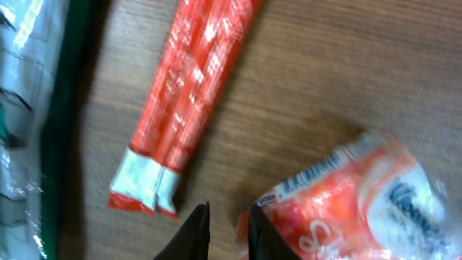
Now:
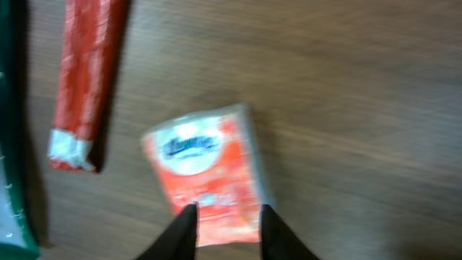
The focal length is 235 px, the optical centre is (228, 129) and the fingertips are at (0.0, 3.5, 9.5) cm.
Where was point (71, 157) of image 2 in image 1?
[148, 195]
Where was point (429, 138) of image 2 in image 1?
out of view
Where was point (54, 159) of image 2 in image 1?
[120, 195]
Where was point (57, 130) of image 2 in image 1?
[134, 153]
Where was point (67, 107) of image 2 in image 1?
[157, 120]
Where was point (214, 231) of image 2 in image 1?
out of view
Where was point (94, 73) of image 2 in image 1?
[210, 75]
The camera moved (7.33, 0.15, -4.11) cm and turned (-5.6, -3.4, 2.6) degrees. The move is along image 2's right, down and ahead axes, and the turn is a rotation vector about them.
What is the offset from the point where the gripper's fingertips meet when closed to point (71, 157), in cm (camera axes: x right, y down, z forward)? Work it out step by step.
In image 1: (148, 195)
Lens distortion: small
Without the rotation = (148, 195) rotated by (5.6, 3.4, -2.6) degrees = (167, 173)
Shift in x = 167 - 71 = 96 px
Pixels from centre = 167 - 228 = -61 px
Depth = (focal length * move right - pixels from centre * move ahead) / shift = (235 * 7.33 - (-61) * (-4.11)) / 96 = (1722.55 - 250.71) / 96 = 1471.84 / 96 = 15.3 cm
Right of the camera: about -10.4 cm
Down from the camera: about 1.9 cm
From the fingertips = (right, down, depth) - fingertips = (-10.4, 1.9, 15.3) - (0.0, 3.5, 9.5) = (-10.4, -1.6, 5.8) cm
Between the fingers? no
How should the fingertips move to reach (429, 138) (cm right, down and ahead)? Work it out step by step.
In image 1: out of view, so can't triangulate
Depth by eye: about 12.2 cm
Right of the camera: about 10.6 cm
Down from the camera: about 0.5 cm
From the fingertips = (right, down, depth) - fingertips = (10.6, 0.5, 12.2) - (0.0, 3.5, 9.5) = (10.6, -3.0, 2.7) cm
Between the fingers? no
